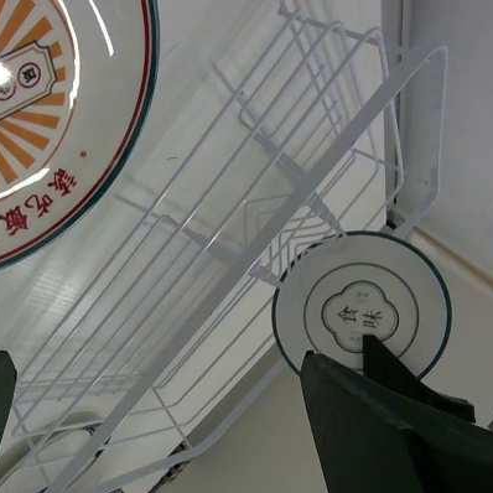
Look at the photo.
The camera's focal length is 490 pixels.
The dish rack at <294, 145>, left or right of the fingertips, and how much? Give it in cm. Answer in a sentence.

The arm's lateral step to align the jaws with the dish rack at <294, 145> is 12.3 cm right.

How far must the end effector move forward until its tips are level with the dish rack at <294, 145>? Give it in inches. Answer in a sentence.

The gripper's remaining advance to be level with the dish rack at <294, 145> is 13.1 in.

